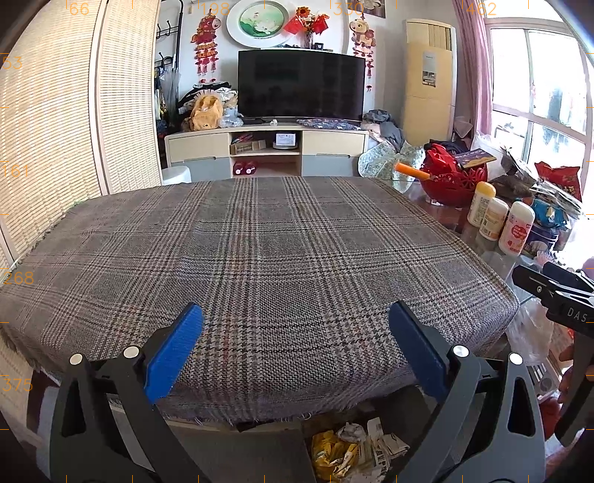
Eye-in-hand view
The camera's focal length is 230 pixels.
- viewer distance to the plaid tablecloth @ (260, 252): 30.8 cm
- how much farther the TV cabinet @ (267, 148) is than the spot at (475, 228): 120.8 cm
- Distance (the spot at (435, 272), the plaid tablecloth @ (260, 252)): 24.6 cm
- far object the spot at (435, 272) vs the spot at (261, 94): the spot at (261, 94)
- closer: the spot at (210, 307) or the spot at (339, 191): the spot at (210, 307)
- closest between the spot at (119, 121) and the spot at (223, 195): the spot at (223, 195)
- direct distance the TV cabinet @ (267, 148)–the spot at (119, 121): 112.3 cm
